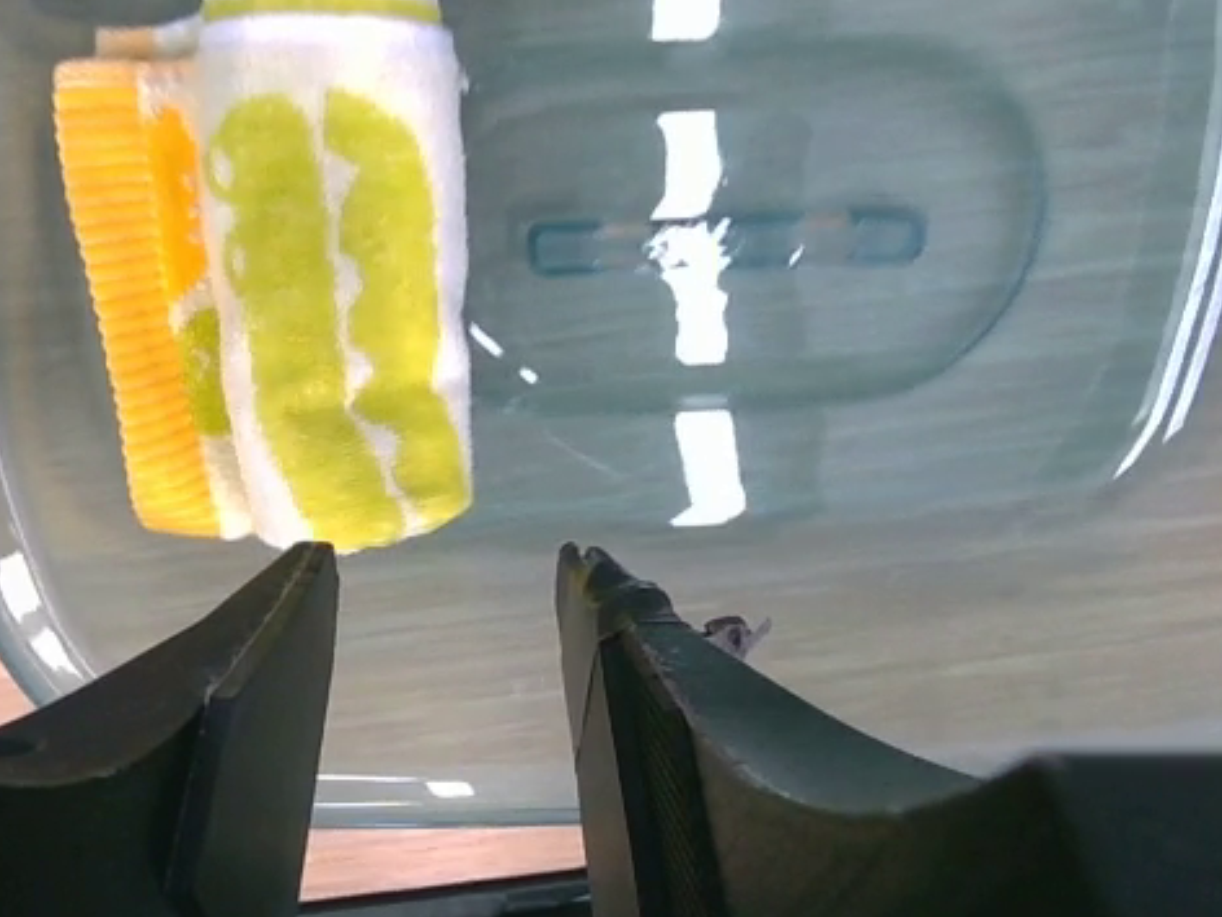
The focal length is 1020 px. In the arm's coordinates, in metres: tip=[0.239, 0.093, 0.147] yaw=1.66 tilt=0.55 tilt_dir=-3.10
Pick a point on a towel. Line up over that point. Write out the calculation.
Towel: pixel (330, 81)
Where the gripper would land: (440, 410)
Gap right in the picture ≈ -0.022 m
Gap up in the picture ≈ 0.069 m
Picture right, in the arm's axes = (cos(yaw), sin(yaw)) = (cos(1.66), sin(1.66)) = (-0.089, 0.996)
Picture up, in the arm's axes = (-sin(yaw), cos(yaw)) = (-0.996, -0.089)
Move = gap right * picture right + gap up * picture up = -0.022 * (-0.089, 0.996) + 0.069 * (-0.996, -0.089) = (-0.067, -0.028) m
Goal = tip + move = (0.239, 0.093) + (-0.067, -0.028) = (0.172, 0.065) m
Length of the move = sqrt((-0.067)^2 + (-0.028)^2) = 0.073 m
Lined up before moving (within 0.02 m)? 0.073 >= 0.02, so no
